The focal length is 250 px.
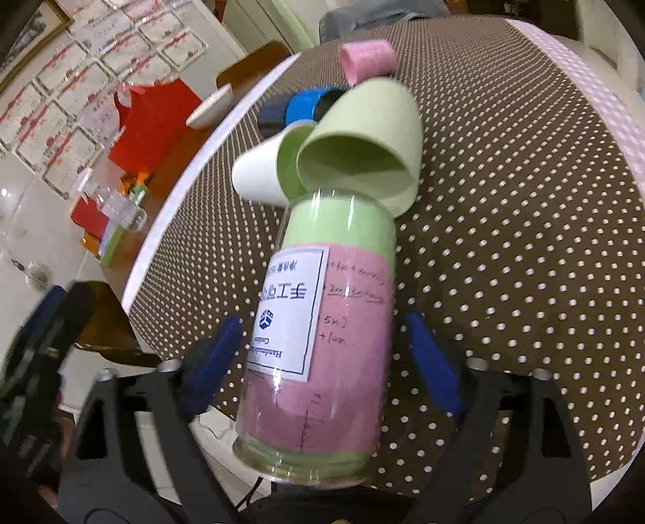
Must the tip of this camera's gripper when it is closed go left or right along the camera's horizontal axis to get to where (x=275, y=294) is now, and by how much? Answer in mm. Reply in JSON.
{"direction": "left", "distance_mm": 21}

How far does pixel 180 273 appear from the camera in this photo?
27.2 centimetres

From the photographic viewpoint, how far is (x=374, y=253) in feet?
0.353

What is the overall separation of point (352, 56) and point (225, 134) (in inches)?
12.28

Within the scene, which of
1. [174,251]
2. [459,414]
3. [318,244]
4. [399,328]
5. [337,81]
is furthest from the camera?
[337,81]

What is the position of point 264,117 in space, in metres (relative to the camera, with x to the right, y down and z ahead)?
(-0.065, -0.144, 0.242)

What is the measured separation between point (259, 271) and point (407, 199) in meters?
0.130

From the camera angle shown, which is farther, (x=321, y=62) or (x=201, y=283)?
(x=321, y=62)

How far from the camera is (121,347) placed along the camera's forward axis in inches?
15.02

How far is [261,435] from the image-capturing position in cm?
7.2

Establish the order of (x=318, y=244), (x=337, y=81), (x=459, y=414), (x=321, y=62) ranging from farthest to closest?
(x=321, y=62), (x=337, y=81), (x=318, y=244), (x=459, y=414)

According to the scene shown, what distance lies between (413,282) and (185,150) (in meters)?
0.697

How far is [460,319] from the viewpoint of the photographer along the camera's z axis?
0.392 ft

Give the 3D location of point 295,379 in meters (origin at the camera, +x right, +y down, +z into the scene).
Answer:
(-0.010, 0.047, 0.080)

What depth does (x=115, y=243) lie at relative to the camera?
56.1 centimetres

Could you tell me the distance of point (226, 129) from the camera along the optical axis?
0.469 m

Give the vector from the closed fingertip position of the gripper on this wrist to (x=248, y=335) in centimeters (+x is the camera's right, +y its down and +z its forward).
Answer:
(-5.9, 3.0, 4.8)

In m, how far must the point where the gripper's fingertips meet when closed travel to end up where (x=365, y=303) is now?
0.039

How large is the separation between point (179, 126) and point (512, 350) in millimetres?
1091

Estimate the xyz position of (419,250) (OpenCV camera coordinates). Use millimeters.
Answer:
(62, 1, 153)

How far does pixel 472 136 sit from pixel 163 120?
0.988m

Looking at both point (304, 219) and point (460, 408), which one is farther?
point (304, 219)

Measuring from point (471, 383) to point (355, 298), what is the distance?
0.054 m

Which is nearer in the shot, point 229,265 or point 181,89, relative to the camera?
point 229,265

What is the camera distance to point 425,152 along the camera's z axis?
189 millimetres

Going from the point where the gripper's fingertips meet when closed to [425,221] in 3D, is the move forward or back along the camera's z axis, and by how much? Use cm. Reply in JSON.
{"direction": "forward", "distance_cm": 3.0}

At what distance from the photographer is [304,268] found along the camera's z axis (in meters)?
0.100
